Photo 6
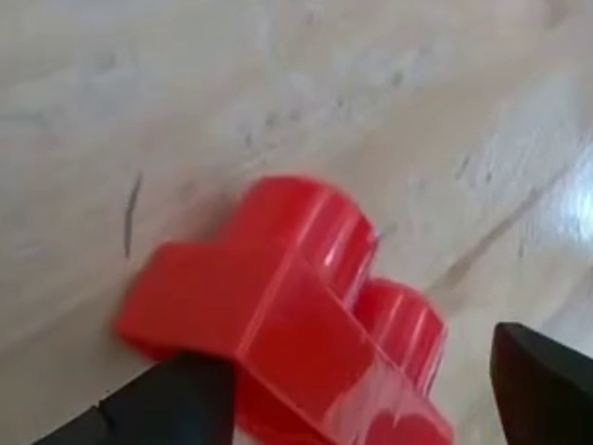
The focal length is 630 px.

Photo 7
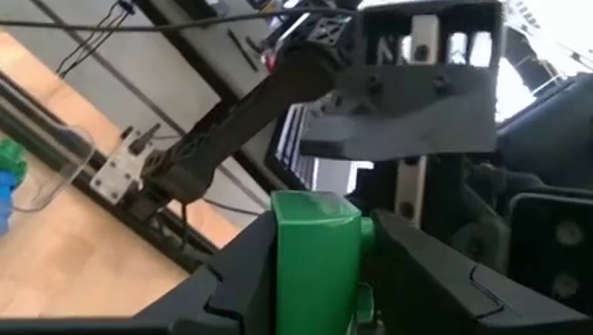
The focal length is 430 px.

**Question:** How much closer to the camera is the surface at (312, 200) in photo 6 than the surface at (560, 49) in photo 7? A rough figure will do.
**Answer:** 419 cm

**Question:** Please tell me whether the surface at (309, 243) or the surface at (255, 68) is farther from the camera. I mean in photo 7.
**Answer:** The surface at (255, 68)

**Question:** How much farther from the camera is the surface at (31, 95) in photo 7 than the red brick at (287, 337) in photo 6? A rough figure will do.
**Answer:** 55 cm

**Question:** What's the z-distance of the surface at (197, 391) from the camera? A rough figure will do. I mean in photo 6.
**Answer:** 8 cm

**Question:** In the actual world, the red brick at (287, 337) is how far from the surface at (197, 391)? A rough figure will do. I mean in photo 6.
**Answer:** 2 cm

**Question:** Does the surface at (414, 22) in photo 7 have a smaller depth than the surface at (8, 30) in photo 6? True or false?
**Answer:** False

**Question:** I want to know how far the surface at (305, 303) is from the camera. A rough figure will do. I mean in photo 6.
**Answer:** 10 cm

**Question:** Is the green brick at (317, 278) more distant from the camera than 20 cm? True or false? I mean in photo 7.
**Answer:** False

